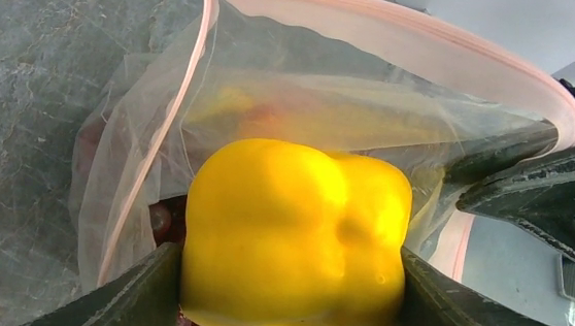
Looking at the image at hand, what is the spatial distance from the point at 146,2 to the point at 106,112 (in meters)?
0.12

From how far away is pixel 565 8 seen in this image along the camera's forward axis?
59.7 centimetres

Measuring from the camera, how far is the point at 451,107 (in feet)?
0.35

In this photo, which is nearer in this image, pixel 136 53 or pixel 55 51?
pixel 55 51

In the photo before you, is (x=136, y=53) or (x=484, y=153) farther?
(x=136, y=53)

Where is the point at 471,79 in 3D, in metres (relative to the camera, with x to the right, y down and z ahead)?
(0.043, -0.019, 0.105)

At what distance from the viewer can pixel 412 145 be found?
11.5 centimetres

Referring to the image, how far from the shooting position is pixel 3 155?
0.30 metres

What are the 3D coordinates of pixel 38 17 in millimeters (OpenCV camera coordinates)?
(-185, -108, 336)

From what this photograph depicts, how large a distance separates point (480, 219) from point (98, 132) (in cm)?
51.3

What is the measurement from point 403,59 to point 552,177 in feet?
0.14

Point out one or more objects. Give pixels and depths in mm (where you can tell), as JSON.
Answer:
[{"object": "yellow toy pepper", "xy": [297, 241], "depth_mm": 109}, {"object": "pink zipper strip", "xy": [419, 34], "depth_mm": 109}, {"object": "clear zip-top bag", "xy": [143, 154]}]

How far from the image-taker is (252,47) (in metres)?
0.13

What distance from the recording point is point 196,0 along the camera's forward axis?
428 millimetres

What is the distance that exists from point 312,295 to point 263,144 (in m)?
0.04

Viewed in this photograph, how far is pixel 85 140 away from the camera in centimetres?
33.1

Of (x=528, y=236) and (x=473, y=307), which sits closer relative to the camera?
(x=473, y=307)

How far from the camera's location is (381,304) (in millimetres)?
110
